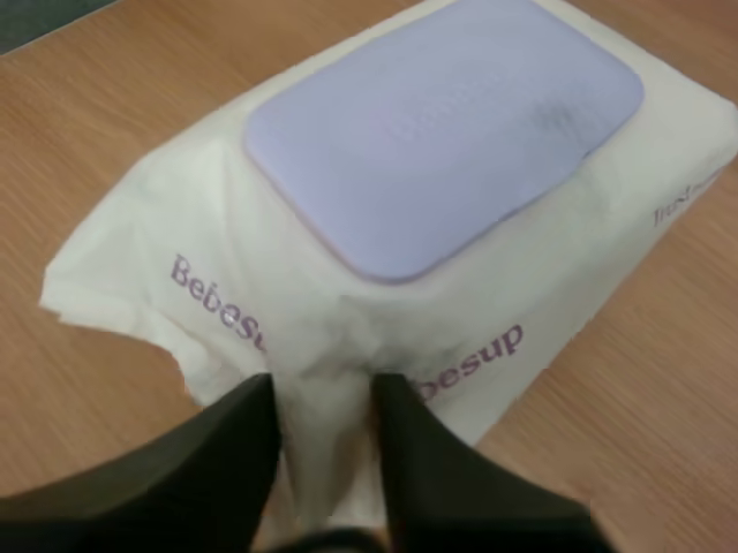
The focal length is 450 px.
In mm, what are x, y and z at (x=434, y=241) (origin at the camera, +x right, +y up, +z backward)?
(13, 8, -106)

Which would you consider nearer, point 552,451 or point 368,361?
point 368,361

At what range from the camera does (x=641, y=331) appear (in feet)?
0.603

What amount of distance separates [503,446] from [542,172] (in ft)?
0.327

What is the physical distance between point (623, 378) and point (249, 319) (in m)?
0.146

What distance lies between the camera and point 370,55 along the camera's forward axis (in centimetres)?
13.4

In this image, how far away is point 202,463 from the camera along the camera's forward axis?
0.244ft

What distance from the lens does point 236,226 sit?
110 mm

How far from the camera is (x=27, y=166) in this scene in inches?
7.77

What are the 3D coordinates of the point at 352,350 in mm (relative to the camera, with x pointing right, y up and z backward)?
(-6, -18, -109)

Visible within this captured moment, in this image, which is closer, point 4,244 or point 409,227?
point 409,227

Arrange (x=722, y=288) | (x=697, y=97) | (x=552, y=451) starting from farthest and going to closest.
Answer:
(x=722, y=288)
(x=552, y=451)
(x=697, y=97)

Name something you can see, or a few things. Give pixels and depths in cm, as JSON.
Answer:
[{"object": "flat purple lid", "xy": [444, 127], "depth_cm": 12.0}, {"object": "soft white wipes pack", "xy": [219, 242], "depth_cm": 11.2}]

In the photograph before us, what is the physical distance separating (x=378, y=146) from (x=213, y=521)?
0.092 metres

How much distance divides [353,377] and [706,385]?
152 millimetres

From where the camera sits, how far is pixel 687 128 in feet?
0.433

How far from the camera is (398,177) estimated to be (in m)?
0.114

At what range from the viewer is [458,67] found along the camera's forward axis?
12.9 centimetres
